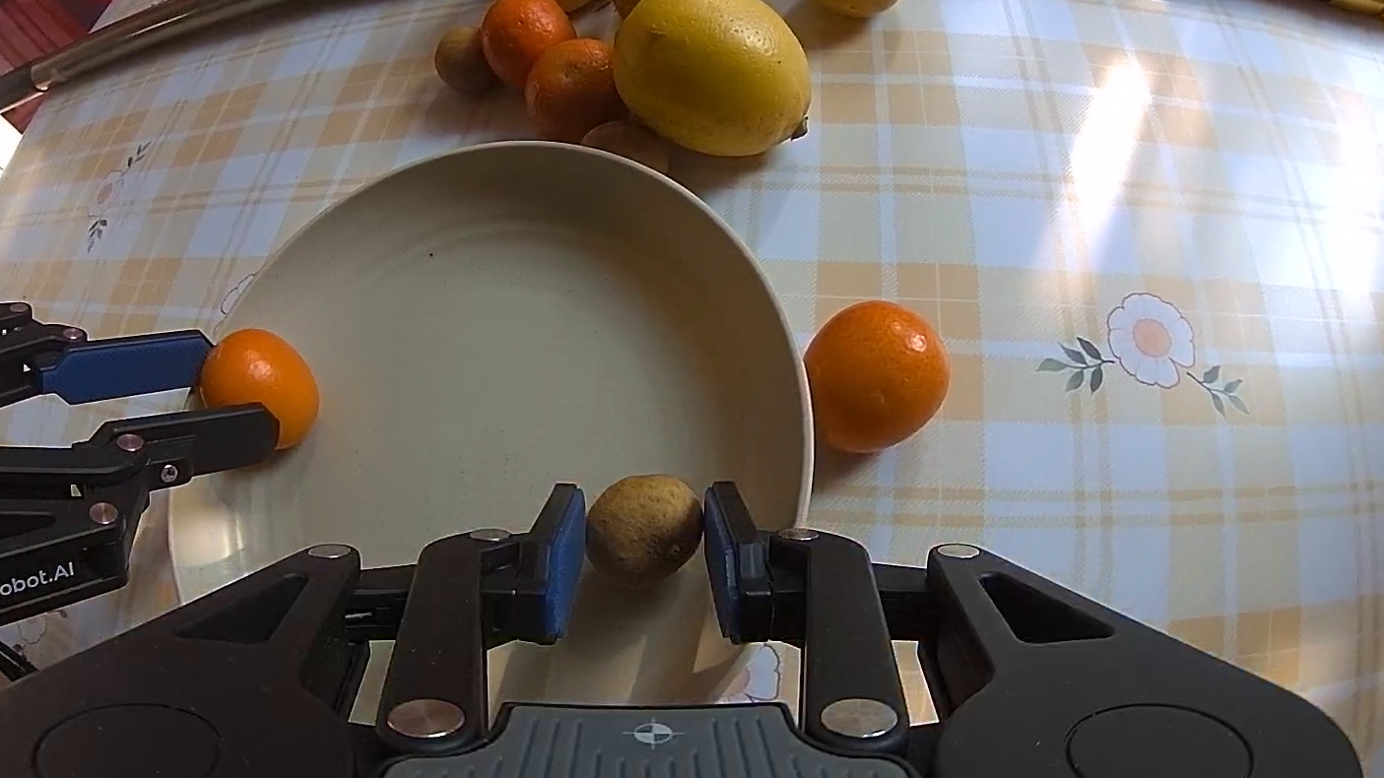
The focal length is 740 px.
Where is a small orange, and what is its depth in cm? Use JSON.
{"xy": [877, 364], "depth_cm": 16.7}
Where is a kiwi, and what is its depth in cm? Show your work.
Position in the image: (647, 520)
Edges: (644, 475), (644, 583)
Span in pixels = 583 − 475 = 108 px
Physical span ≈ 2.2 cm
Distance = focal length × physical span / span in pixels = 740 × 2.2 / 108 = 15.1 cm
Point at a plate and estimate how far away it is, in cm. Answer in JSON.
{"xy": [505, 320], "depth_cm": 22.5}
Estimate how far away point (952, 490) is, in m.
0.177
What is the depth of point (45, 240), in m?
0.326
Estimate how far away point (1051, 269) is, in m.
0.197
